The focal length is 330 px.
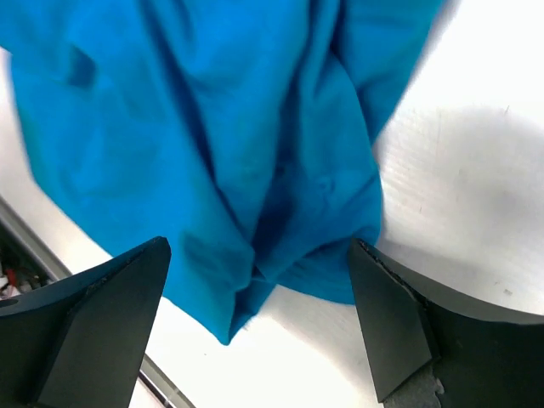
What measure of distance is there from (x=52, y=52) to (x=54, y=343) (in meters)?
0.15

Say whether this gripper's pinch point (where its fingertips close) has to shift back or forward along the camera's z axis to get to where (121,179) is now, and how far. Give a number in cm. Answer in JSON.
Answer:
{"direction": "forward", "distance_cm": 3.6}

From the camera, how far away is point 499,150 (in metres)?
0.12

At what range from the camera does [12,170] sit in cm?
37.2

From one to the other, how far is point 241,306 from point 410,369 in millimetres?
128

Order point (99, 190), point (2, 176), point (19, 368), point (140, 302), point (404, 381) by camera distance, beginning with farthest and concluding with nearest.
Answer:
point (2, 176), point (99, 190), point (140, 302), point (404, 381), point (19, 368)

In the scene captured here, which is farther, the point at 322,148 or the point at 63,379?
the point at 322,148

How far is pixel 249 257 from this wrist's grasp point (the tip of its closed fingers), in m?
0.01

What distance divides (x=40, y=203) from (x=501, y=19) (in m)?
0.41

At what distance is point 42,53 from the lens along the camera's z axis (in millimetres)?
162

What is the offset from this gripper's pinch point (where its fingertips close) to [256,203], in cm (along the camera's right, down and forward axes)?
(-0.1, -1.9, 0.2)

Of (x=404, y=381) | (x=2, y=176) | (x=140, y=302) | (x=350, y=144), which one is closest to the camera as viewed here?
(x=404, y=381)

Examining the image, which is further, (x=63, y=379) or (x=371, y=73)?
(x=371, y=73)

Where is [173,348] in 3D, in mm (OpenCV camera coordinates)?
(-85, 120, 285)

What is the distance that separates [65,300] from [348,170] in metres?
0.11

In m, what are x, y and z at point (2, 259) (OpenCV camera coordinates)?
(-0.347, 0.065, 0.424)

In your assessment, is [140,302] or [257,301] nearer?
[140,302]

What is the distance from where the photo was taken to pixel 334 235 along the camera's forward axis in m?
0.16

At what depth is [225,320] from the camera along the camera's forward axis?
18.8 centimetres

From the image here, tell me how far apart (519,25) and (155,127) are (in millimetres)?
147

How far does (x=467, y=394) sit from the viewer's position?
6.5 cm

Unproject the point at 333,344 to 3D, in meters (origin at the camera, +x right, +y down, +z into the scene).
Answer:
(0.035, 0.078, 0.190)

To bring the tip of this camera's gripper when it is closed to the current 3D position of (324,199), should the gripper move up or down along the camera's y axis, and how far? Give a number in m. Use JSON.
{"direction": "up", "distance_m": 0.021}

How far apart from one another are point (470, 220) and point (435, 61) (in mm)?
65

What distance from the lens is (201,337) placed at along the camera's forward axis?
0.850 feet

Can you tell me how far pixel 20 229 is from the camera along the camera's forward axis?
0.40 meters

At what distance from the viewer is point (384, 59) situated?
0.410 ft
